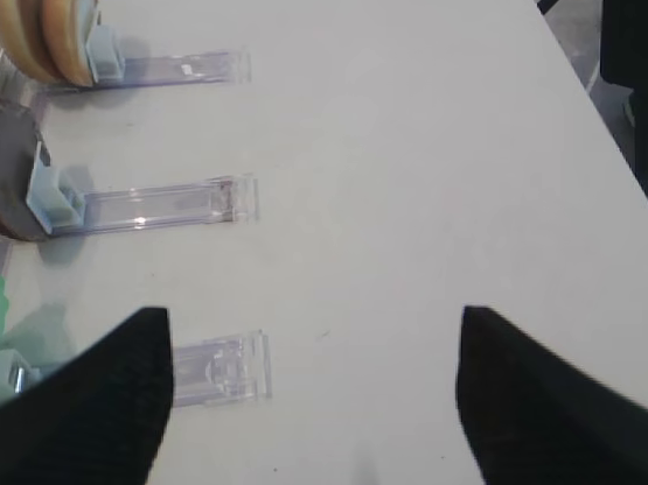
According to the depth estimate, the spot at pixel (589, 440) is 7 cm from the camera.
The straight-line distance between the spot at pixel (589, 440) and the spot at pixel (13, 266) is 38 cm.
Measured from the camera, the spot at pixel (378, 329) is 35 cm away.
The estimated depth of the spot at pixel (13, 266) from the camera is 37 cm.
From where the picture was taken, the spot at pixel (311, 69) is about 48 cm away.
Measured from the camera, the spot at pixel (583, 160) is 43 cm away.
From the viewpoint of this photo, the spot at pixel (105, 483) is 9 cm away.
